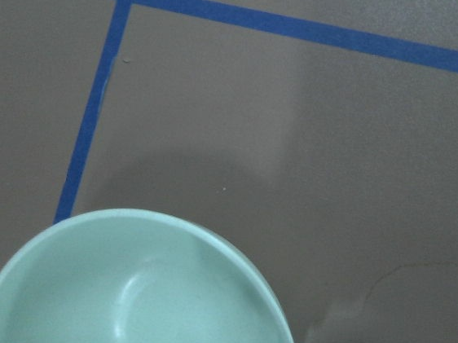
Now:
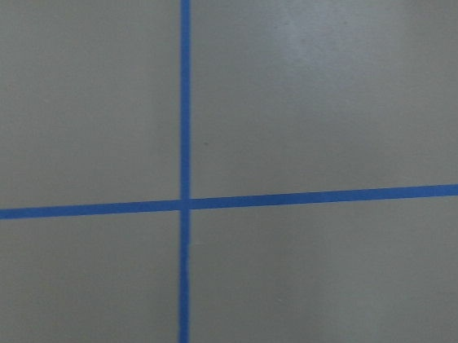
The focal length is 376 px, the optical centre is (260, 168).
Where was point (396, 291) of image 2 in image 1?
[455, 253]
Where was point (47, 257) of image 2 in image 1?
out of view
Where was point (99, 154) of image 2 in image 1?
out of view
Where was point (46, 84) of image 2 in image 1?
out of view
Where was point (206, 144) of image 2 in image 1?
out of view
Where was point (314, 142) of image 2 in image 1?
out of view
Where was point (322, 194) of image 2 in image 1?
[380, 45]
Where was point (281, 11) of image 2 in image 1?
out of view
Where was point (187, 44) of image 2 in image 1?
out of view
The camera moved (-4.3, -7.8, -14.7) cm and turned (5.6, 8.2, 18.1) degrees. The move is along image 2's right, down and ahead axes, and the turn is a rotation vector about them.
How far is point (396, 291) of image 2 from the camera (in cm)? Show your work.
Match in image 1: (455, 253)
Lens distortion: small
Corrected for the turn = (455, 253) rotated by (-5.6, -8.2, -18.1) degrees = (416, 231)
Disparity in y = 231 − 291 = -60 px
Pixels from centre = 231 − 168 = 63 px
Depth = (focal length × move down − pixels from centre × move ahead) / disparity = (376 × (-7.8) − 63 × (-14.7)) / (-60) = (-2932.8 − (-926.1)) / (-60) = -2006.7 / (-60) = 33.4 cm
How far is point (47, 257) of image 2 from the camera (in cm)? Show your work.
Match in image 1: out of view, so can't triangulate
Depth by eye ≈ 35.8 cm
